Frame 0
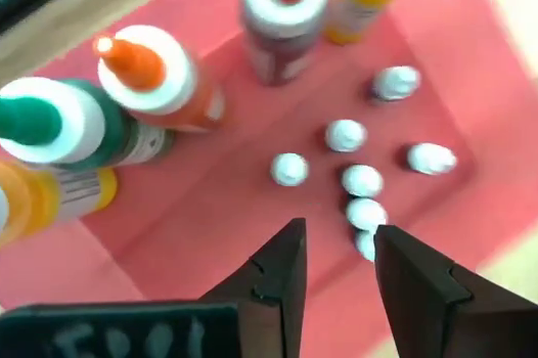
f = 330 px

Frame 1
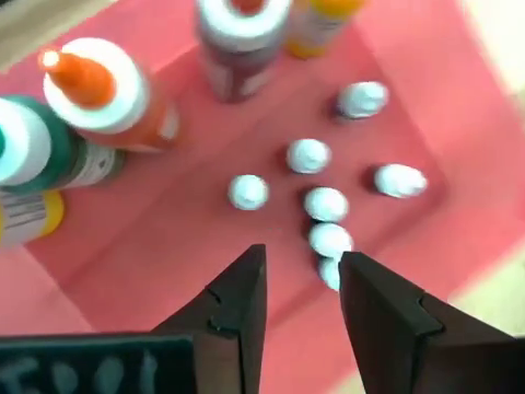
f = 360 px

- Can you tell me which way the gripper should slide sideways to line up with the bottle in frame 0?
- Left
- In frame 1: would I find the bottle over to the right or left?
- Left
